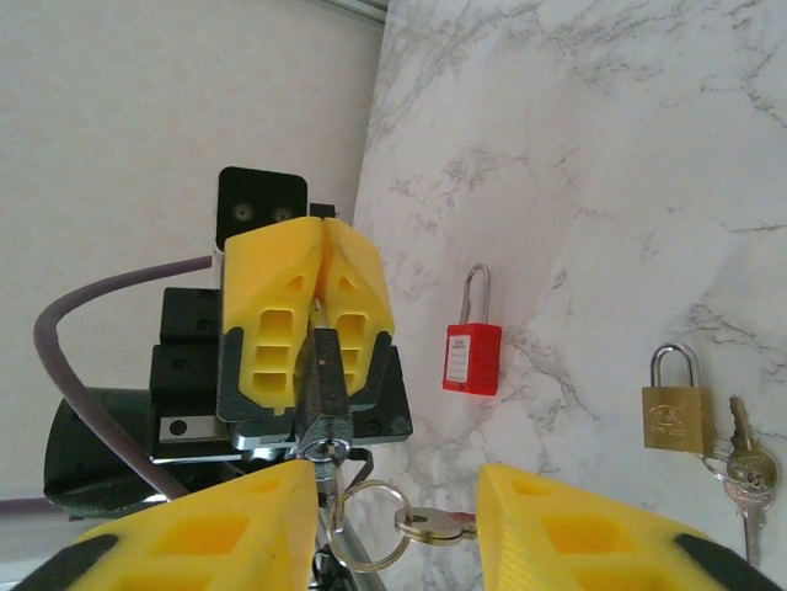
**Question:** Is it true that the red padlock @ (474, 351) is closer to the camera than the brass padlock @ (675, 418)?
**Answer:** no

**Question:** Of the two upright gridlines in a rule-of-thirds overlay, which one, left or right, is more distant from the brass padlock @ (675, 418)?
**Answer:** left

**Question:** To switch this shot from landscape to portrait, suppose you rotate it a quarter turn to the right, clockwise. Would the thin dark lock then sit below or above the brass padlock @ (675, 418)?
**Answer:** above

**Question:** Which direction, right or left, must x grow across the image so that the red padlock @ (474, 351) gets a larger x than the thin dark lock?
**Answer:** right

**Question:** Suppose a leash fixed at the camera lets a toy go as far as the red padlock @ (474, 351) at most. Could the toy get to the thin dark lock?
**Answer:** yes

